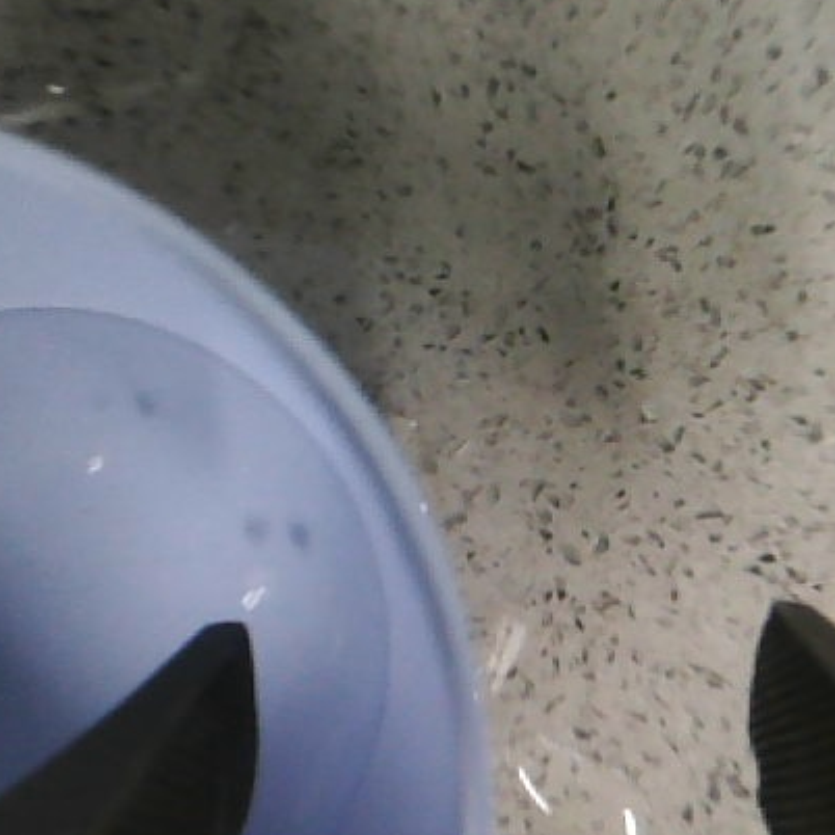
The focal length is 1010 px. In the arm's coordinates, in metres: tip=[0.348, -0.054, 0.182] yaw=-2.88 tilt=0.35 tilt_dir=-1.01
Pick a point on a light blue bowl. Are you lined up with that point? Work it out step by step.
Light blue bowl: pixel (102, 453)
Spot straight below the gripper: (549, 587)
Error right in the picture ~ -0.071 m
Error up in the picture ~ 0.025 m
Picture right, in the arm's axes = (cos(yaw), sin(yaw)) = (cos(-2.88), sin(-2.88)) = (-0.966, -0.259)
Picture up, in the arm's axes = (-sin(yaw), cos(yaw)) = (0.259, -0.966)
Move = error right * picture right + error up * picture up = -0.071 * (-0.966, -0.259) + 0.025 * (0.259, -0.966) = (0.075, -0.006) m
New position = tip + move = (0.348, -0.054) + (0.075, -0.006) = (0.423, -0.060) m
Length of the move = sqrt(0.075**2 + (-0.006)**2) = 0.075 m
Lined up (within 0.02 m)? 0.075 >= 0.02, so no
